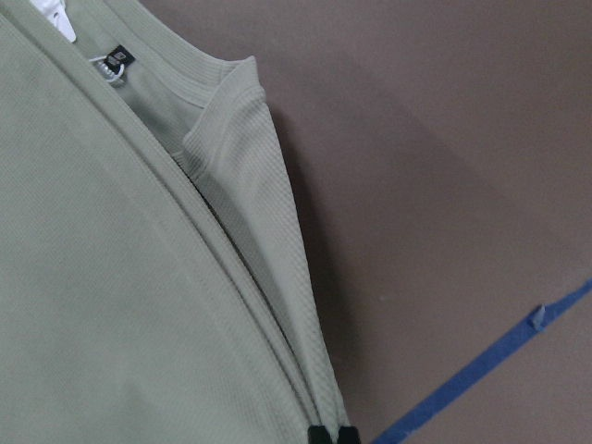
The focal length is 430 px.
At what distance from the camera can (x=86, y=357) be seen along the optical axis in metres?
0.22

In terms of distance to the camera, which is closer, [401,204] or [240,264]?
[240,264]

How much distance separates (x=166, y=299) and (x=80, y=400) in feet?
0.25

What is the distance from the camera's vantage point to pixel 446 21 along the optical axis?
0.22 meters

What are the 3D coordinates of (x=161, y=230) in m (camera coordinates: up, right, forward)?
(-0.005, -0.065, 0.205)

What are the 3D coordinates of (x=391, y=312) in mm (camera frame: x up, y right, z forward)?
(-49, 50, 227)

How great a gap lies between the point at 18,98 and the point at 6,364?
0.469ft

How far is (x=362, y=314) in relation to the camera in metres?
0.23

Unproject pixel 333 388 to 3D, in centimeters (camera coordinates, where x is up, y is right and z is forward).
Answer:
(-6.1, 1.3, 15.5)

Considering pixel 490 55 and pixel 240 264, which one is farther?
pixel 490 55

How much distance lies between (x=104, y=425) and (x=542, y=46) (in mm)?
294

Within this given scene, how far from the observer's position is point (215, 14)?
24.0 centimetres

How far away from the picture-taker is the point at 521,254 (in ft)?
0.71

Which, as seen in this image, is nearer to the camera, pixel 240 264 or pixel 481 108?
pixel 240 264

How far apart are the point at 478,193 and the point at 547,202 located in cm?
3.3

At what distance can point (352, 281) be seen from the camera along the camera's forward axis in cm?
23.2

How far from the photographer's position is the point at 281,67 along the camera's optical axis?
23.3cm

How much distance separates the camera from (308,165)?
0.23m

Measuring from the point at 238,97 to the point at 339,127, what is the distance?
5.6 centimetres

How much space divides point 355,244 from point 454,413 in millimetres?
101

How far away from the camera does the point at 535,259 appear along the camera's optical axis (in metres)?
0.21
